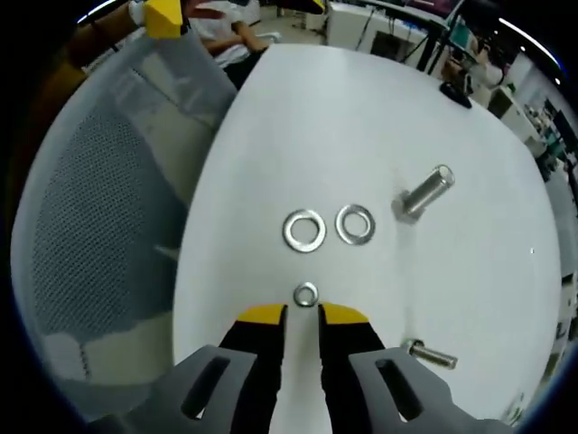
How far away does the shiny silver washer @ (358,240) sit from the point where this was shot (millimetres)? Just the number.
153

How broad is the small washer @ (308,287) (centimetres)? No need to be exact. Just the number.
2

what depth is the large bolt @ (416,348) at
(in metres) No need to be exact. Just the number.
0.11

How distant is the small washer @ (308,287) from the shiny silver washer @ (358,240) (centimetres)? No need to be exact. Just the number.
6

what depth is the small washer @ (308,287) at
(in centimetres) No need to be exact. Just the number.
14

